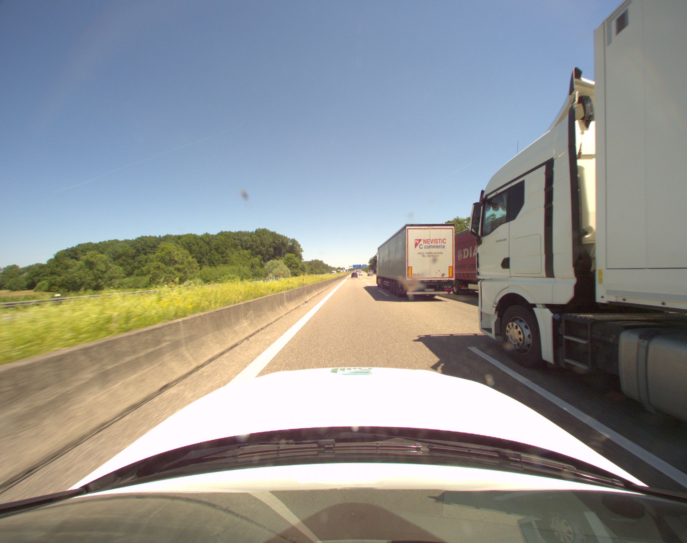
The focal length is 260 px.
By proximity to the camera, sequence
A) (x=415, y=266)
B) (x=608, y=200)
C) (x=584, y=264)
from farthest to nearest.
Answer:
(x=415, y=266) > (x=584, y=264) > (x=608, y=200)

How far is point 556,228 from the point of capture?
3.35 metres

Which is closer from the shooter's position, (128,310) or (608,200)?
(608,200)

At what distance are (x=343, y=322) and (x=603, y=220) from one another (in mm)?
6599

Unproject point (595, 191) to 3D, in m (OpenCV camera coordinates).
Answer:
(2.71, -0.86, 2.82)

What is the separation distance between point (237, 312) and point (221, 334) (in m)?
0.94

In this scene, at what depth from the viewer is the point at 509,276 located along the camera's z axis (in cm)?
449

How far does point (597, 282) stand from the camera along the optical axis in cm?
283

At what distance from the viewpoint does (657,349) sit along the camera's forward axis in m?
2.31

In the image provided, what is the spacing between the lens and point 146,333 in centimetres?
349

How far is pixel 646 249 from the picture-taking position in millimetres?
2334

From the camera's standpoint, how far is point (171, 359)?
12.5 feet

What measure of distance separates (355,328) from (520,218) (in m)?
4.77

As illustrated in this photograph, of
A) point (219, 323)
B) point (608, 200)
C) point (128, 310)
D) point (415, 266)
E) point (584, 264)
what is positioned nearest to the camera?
point (608, 200)

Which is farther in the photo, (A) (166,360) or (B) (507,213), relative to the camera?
(B) (507,213)

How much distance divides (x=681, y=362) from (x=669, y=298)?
533mm

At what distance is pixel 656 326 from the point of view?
254cm

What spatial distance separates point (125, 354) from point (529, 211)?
5.92 meters

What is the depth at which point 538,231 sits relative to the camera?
3.66 meters

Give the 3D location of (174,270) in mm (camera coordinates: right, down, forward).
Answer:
(-44924, 27, 66421)

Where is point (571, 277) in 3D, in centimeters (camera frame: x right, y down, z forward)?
(272, 9, 313)

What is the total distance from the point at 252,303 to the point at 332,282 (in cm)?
2691

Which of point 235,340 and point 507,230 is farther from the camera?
point 235,340
